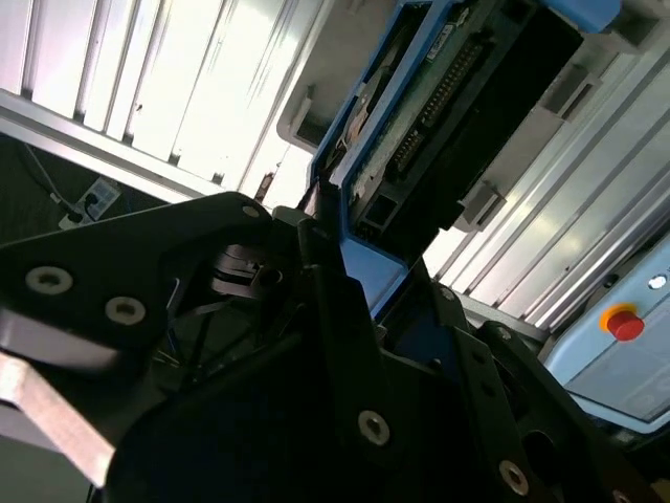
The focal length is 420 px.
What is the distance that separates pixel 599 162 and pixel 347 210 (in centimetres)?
33.5

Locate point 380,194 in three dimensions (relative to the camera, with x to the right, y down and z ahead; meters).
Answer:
(0.015, -0.017, 0.128)

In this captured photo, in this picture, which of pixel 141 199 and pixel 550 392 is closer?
pixel 550 392

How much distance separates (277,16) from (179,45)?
7.8 centimetres

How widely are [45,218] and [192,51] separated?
4.110ft

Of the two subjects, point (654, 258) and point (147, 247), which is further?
point (654, 258)

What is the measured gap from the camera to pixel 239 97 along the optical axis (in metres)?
0.335

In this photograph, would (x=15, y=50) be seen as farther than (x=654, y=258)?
No

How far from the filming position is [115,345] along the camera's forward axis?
63 millimetres

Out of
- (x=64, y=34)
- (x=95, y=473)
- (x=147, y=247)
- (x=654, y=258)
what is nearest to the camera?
(x=95, y=473)

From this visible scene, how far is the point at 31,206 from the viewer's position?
1.263 m

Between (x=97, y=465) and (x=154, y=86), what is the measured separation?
0.331 m

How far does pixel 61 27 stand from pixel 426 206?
0.328 m

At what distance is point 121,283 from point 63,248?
0.013m

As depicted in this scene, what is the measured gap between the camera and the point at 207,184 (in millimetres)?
371

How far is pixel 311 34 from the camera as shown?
1.023 ft

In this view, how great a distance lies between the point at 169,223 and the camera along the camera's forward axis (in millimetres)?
93

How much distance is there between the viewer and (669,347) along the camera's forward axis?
1.462 feet

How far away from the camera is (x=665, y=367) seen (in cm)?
46.1

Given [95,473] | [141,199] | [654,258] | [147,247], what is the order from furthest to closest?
[141,199] > [654,258] > [147,247] > [95,473]

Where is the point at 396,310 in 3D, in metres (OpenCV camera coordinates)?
(0.021, 0.021, 0.138)

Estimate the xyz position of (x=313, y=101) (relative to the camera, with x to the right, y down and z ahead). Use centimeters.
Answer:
(-1.6, -11.7, 33.0)

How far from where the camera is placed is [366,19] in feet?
0.984
